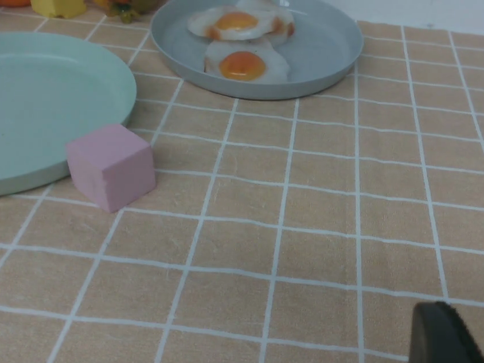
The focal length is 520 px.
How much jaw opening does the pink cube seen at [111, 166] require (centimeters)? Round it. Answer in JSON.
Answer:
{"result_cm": 5}
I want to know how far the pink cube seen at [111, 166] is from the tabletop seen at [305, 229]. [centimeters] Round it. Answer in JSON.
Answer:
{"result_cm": 12}
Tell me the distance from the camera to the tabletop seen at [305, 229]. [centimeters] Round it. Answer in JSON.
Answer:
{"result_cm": 31}
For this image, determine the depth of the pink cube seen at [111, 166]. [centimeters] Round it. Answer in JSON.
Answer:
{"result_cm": 29}
